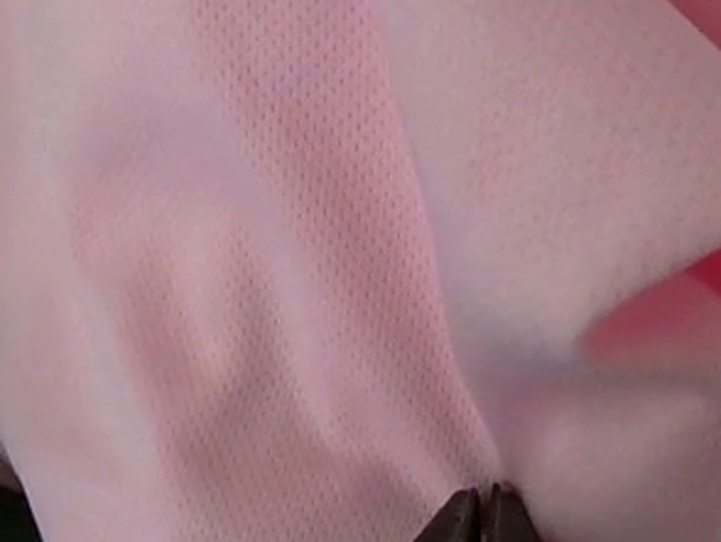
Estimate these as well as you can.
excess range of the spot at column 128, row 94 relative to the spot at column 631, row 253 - 77 millimeters.
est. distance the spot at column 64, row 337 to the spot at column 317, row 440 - 68 millimeters.
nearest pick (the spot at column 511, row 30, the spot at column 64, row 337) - The spot at column 511, row 30.
